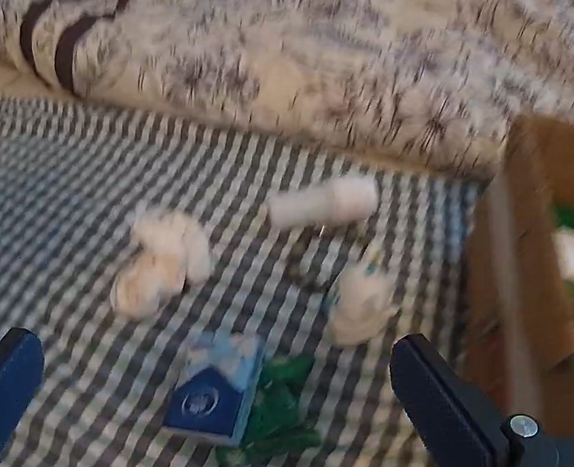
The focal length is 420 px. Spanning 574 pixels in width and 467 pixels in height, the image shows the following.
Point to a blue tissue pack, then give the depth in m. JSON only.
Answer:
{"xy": [214, 391], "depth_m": 0.245}

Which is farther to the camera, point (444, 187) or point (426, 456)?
point (444, 187)

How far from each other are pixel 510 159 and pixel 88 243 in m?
0.354

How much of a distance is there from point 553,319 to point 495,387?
7.4 cm

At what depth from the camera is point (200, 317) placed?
314 millimetres

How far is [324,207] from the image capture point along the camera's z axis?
0.370m

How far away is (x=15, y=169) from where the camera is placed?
0.418 meters

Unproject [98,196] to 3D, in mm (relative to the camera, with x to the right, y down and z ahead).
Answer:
(-192, -38, 398)

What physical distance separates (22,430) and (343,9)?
56.7 centimetres

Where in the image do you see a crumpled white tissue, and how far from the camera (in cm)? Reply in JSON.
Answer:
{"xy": [162, 263], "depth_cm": 30.9}

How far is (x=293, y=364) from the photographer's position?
27.8cm

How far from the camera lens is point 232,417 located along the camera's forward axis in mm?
232

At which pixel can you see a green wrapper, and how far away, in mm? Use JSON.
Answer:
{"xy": [279, 408], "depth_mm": 248}

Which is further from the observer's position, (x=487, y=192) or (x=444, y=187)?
(x=444, y=187)

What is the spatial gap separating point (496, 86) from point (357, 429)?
14.87 inches

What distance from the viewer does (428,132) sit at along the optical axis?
1.341ft

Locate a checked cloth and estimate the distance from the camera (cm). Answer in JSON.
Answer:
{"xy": [1, 246], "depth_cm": 34.1}

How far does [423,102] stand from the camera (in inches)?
16.00

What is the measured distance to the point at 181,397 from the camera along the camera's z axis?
248mm

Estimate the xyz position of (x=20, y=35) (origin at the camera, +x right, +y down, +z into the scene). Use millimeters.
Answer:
(-379, -290, 471)

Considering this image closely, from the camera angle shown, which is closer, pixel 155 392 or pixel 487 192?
pixel 155 392
